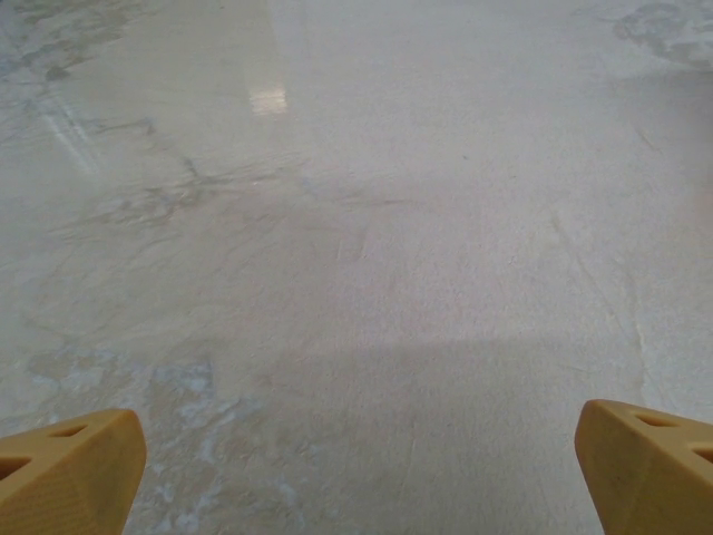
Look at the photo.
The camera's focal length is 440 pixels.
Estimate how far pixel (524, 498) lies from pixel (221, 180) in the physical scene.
18.2 centimetres.
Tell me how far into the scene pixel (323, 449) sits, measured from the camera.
13.8 centimetres.
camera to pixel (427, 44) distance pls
27.4 centimetres.
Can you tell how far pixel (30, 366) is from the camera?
16.3 centimetres.
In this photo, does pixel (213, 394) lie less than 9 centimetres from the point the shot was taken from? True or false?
False.
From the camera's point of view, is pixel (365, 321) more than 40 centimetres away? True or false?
False.
